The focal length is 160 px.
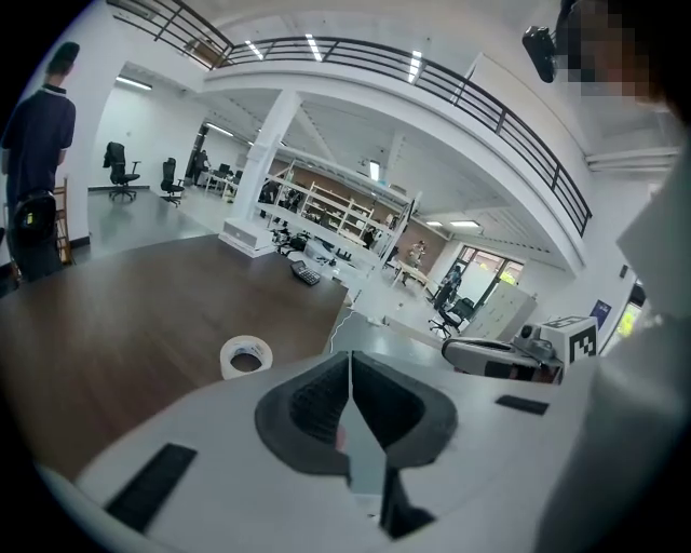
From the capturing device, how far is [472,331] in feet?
10.57

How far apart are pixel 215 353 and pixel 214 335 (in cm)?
5.5

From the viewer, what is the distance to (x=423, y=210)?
482.6 cm

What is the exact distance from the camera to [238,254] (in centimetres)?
70.7

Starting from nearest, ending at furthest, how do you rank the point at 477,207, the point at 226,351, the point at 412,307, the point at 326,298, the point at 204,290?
the point at 226,351
the point at 204,290
the point at 326,298
the point at 477,207
the point at 412,307

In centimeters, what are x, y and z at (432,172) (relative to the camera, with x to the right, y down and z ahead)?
(168.7, -200.1, 274.5)

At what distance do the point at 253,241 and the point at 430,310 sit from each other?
5.25 metres

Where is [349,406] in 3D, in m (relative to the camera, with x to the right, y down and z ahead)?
(0.008, 1.019, 1.018)

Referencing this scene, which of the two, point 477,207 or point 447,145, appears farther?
point 477,207

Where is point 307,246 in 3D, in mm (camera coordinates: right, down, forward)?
(-560, -343, 2162)

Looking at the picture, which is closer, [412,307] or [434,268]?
[412,307]

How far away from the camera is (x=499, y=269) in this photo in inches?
146.31

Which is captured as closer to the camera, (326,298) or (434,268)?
(326,298)

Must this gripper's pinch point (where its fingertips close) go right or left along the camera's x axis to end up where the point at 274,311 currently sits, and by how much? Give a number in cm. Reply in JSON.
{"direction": "left", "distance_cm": 25.6}

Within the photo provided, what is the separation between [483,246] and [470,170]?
3.89 meters

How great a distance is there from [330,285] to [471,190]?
3.39 metres

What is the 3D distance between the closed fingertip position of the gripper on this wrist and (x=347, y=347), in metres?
1.66

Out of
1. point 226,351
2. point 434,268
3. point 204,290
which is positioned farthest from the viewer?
point 434,268

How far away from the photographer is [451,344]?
15.9cm

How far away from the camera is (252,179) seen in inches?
73.35

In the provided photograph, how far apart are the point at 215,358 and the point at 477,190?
3.83 meters

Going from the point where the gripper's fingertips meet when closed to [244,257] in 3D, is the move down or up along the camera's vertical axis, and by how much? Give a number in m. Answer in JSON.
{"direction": "up", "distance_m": 0.123}

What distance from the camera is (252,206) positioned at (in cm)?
209.6

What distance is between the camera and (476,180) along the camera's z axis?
6.994 ft

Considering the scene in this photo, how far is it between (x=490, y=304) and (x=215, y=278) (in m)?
4.67

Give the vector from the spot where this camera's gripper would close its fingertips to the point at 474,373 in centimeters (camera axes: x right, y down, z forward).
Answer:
(12.9, 5.7, 2.3)

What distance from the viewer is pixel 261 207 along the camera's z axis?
2096 mm
